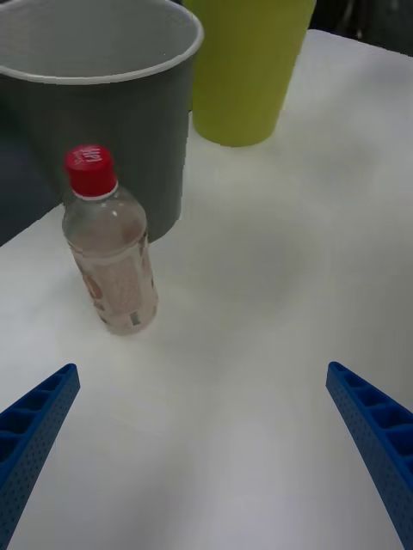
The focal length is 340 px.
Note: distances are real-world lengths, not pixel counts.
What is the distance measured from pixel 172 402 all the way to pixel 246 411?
7.5cm

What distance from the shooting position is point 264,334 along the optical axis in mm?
388

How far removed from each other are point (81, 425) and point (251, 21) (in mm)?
514

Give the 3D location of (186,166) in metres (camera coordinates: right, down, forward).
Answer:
(-0.032, -0.186, 0.566)

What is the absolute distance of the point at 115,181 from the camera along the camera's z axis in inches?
9.68

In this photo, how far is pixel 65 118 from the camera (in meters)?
0.283

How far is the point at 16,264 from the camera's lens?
438 mm

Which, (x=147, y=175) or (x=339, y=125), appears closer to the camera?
(x=147, y=175)

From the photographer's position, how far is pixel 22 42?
358 mm

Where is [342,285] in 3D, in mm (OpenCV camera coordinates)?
(177, 11, 433)

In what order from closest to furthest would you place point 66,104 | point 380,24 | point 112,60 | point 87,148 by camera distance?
point 87,148 → point 66,104 → point 112,60 → point 380,24

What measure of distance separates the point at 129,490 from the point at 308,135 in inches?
24.45

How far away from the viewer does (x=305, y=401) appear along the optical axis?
346 millimetres

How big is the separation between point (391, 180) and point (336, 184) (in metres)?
0.097

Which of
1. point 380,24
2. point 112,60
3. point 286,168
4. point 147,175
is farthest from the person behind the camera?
point 380,24

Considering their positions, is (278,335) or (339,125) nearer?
(278,335)

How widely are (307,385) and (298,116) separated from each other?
54.0 cm

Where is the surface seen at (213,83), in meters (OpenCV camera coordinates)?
(0.013, -0.296, 0.514)

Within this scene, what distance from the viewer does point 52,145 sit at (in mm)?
313

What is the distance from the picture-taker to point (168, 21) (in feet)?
1.190

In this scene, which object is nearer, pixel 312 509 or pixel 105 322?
pixel 312 509

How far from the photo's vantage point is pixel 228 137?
586 millimetres

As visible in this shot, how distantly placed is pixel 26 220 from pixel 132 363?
0.282 meters
